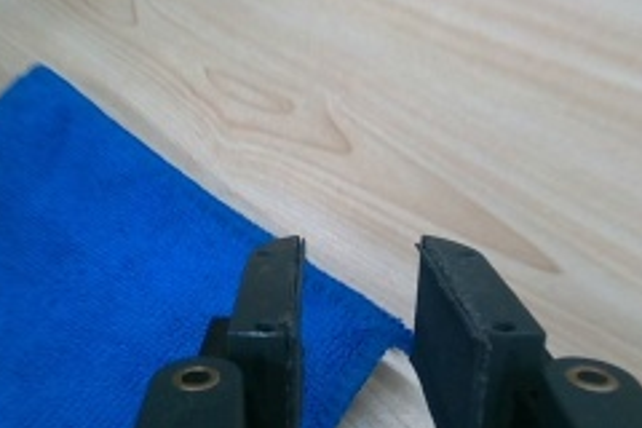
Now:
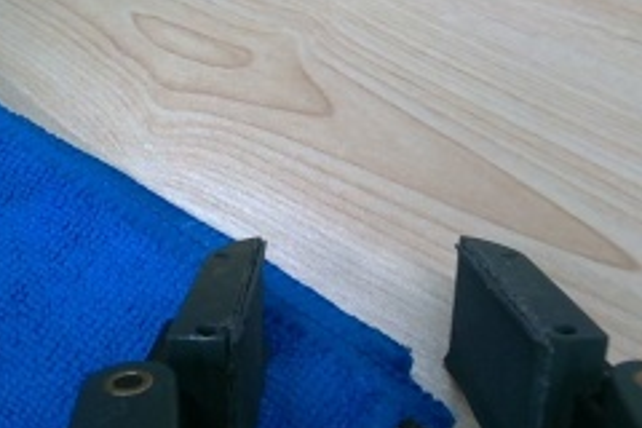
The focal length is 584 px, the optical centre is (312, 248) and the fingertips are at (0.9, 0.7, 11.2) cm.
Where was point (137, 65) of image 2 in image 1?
[208, 106]
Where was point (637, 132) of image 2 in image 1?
[568, 178]
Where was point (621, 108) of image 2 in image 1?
[558, 161]
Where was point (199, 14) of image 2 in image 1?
[255, 72]
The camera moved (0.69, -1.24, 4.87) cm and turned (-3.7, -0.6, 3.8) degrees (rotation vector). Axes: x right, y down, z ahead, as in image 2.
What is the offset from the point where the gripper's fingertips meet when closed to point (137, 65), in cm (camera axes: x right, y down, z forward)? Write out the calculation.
In image 1: (208, 106)
Lens distortion: small
Without the rotation = (208, 106) rotated by (3.7, 0.6, -3.8) degrees = (202, 73)
Parallax in x = 202 - 137 = 65 px
Pixels from centre = 202 - 312 = -110 px
Depth = (focal length * move right - pixels from centre * move ahead) / parallax = (584 * 0.69 - (-110) * 4.87) / 65 = (402.96 - (-535.7)) / 65 = 938.66 / 65 = 14.4 cm
Right of the camera = (x - centre x) * depth / focal length = (137 - 312) * 14.4 / 584 = -4.3 cm
Down from the camera = (y - centre y) * depth / focal length = (65 - 248) * 14.4 / 584 = -4.5 cm
Offset = (right, down, depth) - fingertips = (-4.3, -4.5, 14.4) - (0.9, 0.7, 11.2) = (-5.2, -5.2, 3.2) cm
Is that point where the fingertips would close? no
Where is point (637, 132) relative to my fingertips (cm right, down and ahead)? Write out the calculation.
In image 1: (568, 178)
Lens distortion: small
Without the rotation = (568, 178) rotated by (3.7, 0.6, -3.8) degrees = (572, 122)
Parallax in x = 572 - 637 = -65 px
Pixels from centre = 572 - 312 = 260 px
Depth = (focal length * move right - pixels from centre * move ahead) / parallax = (584 * 0.69 - 260 * 4.87) / (-65) = (402.96 - 1266.2) / (-65) = -863.24 / (-65) = 13.3 cm
Right of the camera = (x - centre x) * depth / focal length = (637 - 312) * 13.3 / 584 = 7.4 cm
Down from the camera = (y - centre y) * depth / focal length = (132 - 248) * 13.3 / 584 = -2.6 cm
Offset = (right, down, depth) - fingertips = (7.4, -2.6, 13.3) - (0.9, 0.7, 11.2) = (6.5, -3.3, 2.1) cm
Is that point where the fingertips would close? no
